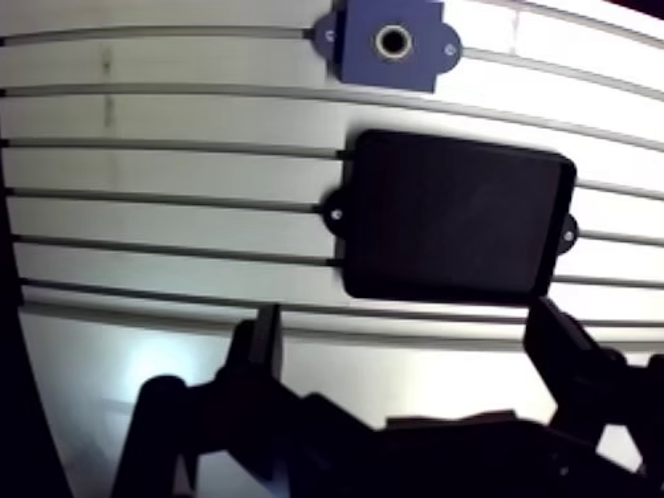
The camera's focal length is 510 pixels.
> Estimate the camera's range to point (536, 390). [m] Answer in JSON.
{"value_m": 0.518}
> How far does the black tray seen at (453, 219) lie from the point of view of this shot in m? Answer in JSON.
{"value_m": 0.441}
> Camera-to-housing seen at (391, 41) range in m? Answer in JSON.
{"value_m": 0.367}
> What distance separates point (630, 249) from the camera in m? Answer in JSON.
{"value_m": 0.464}
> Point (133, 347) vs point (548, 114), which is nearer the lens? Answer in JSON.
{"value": "point (548, 114)"}
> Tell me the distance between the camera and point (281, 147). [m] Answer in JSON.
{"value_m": 0.428}
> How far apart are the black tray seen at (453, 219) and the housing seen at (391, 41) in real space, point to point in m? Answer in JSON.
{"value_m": 0.164}
